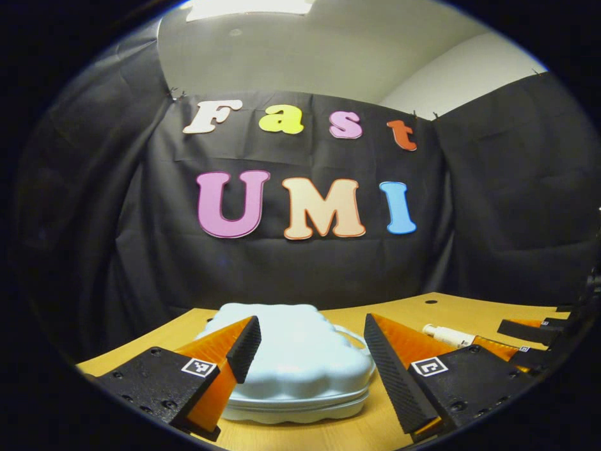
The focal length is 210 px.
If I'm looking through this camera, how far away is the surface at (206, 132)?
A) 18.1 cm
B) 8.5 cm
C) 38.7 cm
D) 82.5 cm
D

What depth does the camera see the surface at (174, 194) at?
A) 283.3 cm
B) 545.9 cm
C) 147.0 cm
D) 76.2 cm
D

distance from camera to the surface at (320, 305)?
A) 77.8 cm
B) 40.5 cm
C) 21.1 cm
A

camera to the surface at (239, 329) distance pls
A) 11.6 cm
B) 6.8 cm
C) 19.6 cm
A

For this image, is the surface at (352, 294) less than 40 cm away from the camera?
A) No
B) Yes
A

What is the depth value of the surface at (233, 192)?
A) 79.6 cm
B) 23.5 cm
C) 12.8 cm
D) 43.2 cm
A

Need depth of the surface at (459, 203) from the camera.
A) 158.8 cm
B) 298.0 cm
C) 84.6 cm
C

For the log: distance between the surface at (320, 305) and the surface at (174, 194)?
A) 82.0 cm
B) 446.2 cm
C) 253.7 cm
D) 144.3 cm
A

